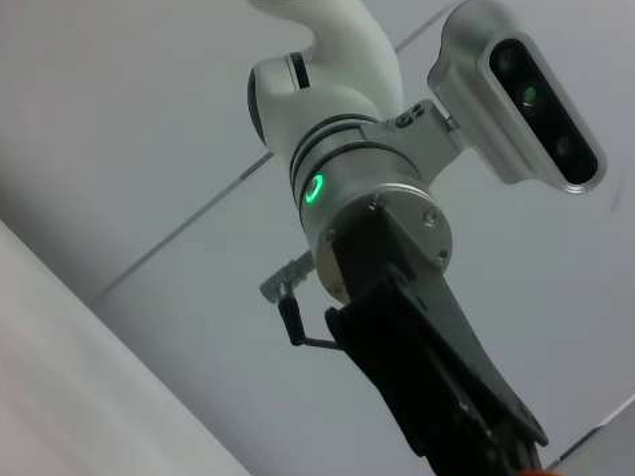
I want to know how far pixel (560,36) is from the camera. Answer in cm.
72.5 centimetres.
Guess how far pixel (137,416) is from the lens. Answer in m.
0.650 metres.
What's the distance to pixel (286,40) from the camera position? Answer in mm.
709 millimetres.
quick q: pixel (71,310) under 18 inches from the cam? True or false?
False.
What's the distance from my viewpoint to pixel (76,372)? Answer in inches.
24.3 inches.
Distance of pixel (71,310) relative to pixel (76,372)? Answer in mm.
87 millimetres.
